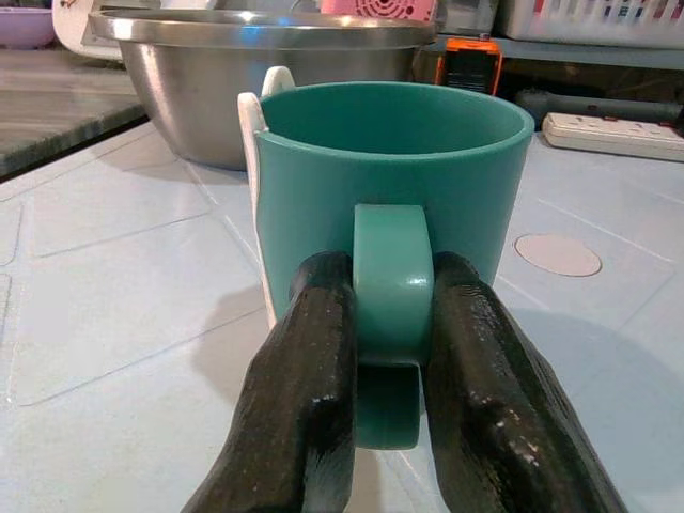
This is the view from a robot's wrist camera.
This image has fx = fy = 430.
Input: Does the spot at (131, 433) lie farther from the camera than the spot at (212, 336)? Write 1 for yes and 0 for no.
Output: 0
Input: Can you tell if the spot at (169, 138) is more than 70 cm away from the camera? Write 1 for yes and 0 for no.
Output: 0
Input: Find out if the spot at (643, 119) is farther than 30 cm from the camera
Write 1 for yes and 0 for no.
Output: 1
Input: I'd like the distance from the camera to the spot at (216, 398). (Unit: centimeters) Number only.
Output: 15.5
